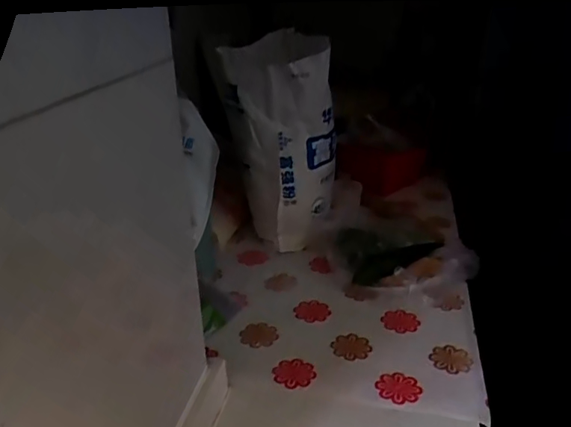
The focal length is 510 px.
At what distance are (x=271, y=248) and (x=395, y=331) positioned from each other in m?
0.294

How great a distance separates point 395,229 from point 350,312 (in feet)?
0.582

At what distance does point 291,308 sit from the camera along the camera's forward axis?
0.792 meters

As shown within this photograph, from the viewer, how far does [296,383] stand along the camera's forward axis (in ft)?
2.151

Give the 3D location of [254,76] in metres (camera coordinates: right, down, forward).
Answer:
(-0.051, -0.223, 0.833)

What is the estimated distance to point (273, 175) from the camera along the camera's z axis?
2.930 ft

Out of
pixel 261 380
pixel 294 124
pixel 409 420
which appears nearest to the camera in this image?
pixel 409 420

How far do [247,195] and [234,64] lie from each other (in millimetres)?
237

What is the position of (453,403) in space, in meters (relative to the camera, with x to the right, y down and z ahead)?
(0.201, 0.227, 0.611)

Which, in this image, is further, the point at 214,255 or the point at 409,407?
the point at 214,255

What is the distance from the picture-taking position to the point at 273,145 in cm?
86.3

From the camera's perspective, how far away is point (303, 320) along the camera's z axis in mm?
768

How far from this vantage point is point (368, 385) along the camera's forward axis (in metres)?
0.651

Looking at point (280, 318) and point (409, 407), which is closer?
point (409, 407)

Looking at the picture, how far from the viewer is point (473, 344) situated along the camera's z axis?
2.318 ft

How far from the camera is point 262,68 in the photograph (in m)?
0.822

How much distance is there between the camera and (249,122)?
87.7 cm

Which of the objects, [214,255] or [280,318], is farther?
[214,255]

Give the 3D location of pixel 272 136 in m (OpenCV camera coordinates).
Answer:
(-0.022, -0.129, 0.854)

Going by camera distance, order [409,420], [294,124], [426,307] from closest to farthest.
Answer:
1. [409,420]
2. [426,307]
3. [294,124]

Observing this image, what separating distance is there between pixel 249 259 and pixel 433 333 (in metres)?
0.353

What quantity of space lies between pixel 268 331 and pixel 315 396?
0.140 meters

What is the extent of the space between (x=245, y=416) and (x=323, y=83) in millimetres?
516
